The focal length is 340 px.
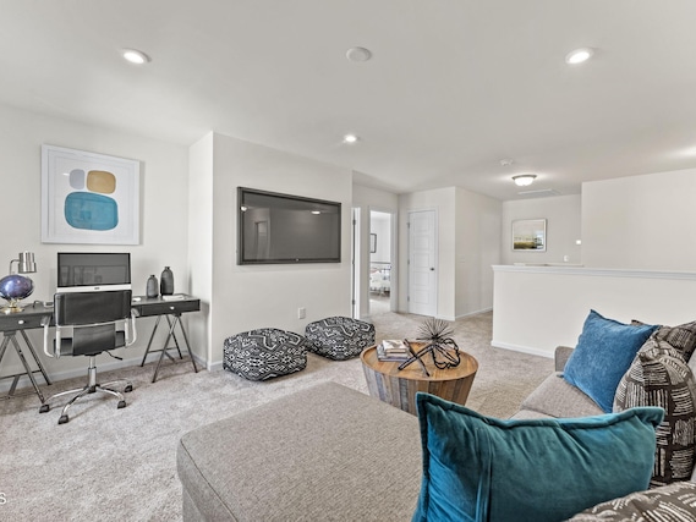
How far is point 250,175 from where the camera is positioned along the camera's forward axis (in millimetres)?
3764

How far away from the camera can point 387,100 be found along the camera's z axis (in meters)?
2.73

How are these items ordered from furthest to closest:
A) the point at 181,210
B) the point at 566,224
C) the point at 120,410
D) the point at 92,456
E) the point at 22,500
1. the point at 566,224
2. the point at 181,210
3. the point at 120,410
4. the point at 92,456
5. the point at 22,500

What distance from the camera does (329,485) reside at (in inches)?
40.2

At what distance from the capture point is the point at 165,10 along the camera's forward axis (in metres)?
1.78

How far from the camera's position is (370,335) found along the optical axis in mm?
4080

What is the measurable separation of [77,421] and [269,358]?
4.53ft

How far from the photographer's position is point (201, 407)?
8.67 feet

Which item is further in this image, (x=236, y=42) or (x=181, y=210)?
(x=181, y=210)

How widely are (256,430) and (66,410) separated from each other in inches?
77.6

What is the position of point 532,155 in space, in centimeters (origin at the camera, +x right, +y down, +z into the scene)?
(228, -130, 412)

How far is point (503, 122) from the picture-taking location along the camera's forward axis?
3.13m

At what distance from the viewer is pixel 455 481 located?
0.55 metres

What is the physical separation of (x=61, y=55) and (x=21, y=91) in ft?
2.79

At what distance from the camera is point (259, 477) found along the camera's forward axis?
1.06 meters

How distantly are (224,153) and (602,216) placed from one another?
569 centimetres

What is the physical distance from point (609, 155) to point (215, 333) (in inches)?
197

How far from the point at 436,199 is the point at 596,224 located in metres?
2.60

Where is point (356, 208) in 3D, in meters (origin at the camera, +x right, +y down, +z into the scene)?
(0.16, -0.92, 5.93)

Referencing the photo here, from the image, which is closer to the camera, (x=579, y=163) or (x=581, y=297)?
(x=581, y=297)

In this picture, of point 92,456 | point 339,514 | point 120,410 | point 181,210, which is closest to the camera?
point 339,514

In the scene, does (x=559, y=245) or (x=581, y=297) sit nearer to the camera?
(x=581, y=297)

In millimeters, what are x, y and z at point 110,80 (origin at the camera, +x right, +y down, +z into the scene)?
(-1706, -1305, 2492)
